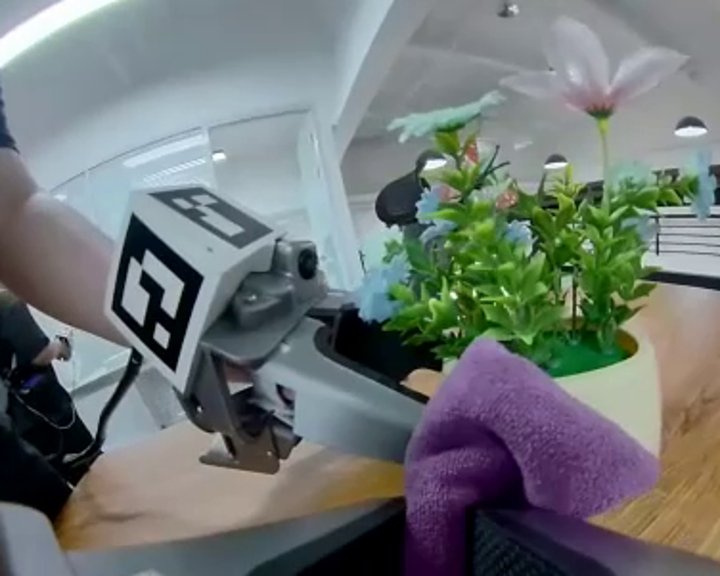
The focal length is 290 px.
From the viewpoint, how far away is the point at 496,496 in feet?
0.243

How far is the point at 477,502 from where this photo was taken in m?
0.074

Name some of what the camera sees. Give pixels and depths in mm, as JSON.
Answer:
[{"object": "purple cloth", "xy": [485, 448], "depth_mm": 81}]

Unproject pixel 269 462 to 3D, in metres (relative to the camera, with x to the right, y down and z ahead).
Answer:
(-0.060, 0.100, 0.156)

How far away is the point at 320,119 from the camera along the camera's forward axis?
262.0cm

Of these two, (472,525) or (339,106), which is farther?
(339,106)

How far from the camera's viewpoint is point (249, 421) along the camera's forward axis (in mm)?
132

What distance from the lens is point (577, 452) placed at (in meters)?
0.065

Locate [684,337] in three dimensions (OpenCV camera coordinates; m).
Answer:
(0.339, 0.033, 0.184)

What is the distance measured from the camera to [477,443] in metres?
0.083

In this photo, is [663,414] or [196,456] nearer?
[663,414]

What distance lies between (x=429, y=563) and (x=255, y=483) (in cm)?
17.5

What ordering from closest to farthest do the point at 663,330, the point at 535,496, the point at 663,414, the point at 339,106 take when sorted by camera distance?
the point at 535,496 < the point at 663,414 < the point at 663,330 < the point at 339,106

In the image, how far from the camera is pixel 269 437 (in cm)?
14.3

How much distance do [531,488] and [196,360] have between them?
141mm

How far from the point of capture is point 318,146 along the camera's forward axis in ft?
8.664

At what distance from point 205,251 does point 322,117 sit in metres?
2.947

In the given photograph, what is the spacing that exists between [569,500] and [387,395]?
3.11 inches
